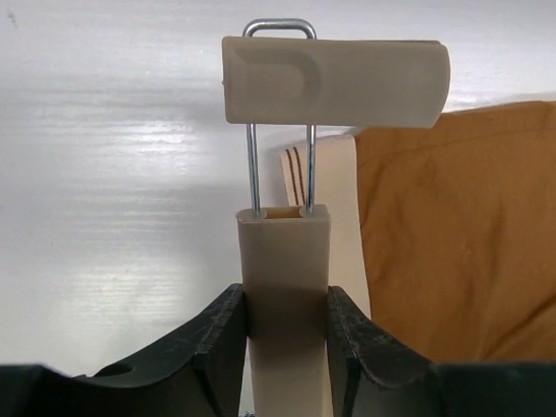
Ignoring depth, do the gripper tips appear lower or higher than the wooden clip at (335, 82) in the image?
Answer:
The gripper tips are lower in the image.
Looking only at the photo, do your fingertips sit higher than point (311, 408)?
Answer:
Yes.
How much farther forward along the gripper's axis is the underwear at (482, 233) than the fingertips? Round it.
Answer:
About 6 centimeters.
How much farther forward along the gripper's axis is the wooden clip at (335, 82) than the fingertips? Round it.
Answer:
About 1 centimeter.
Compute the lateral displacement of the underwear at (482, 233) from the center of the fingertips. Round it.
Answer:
Right by 11 centimeters.
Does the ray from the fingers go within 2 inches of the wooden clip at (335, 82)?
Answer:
No.
